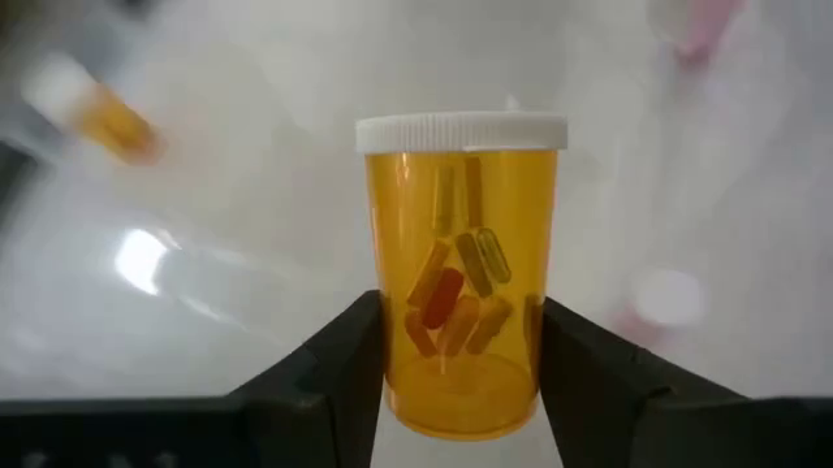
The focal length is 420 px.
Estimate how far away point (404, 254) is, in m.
0.085
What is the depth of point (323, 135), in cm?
33.1
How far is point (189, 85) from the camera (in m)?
0.382
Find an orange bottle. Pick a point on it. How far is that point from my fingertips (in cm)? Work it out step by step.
Where the fingertips would meet: pixel (459, 311), depth ≈ 11.0 cm
Orange bottle: pixel (458, 265), depth ≈ 8.1 cm
Ahead = object depth - fingertip depth = 8.1 - 11.0 = -2.9 cm
Right of the fingertips ≈ -0.3 cm
Down from the fingertips ≈ -1.4 cm
Distance = sqrt(ahead^2 + right^2 + down^2) = sqrt((-2.9)^2 + (-0.3)^2 + (-1.4)^2) = 3.2 cm
